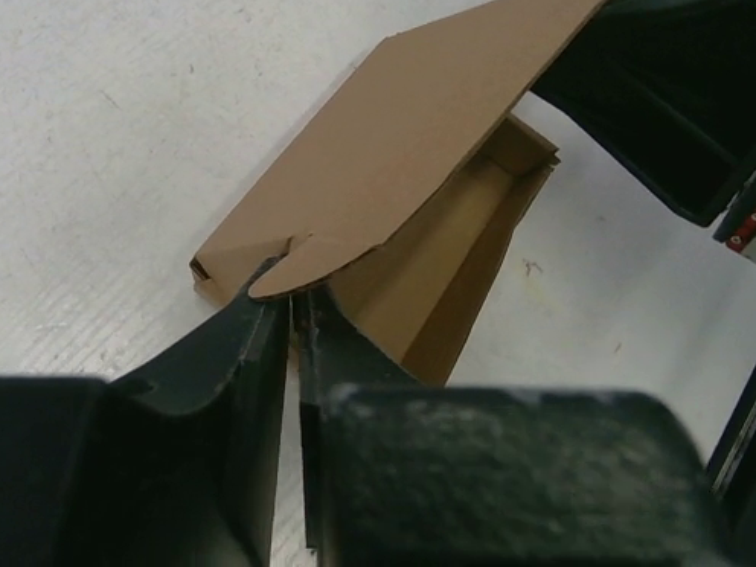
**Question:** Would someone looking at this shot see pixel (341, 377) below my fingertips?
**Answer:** Yes.

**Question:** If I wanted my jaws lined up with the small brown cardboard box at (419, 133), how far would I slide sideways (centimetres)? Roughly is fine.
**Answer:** Right by 3 cm.

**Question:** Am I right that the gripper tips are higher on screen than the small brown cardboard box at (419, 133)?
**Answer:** No.

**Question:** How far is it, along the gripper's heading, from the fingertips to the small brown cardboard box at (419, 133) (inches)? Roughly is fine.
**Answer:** Around 1 in.

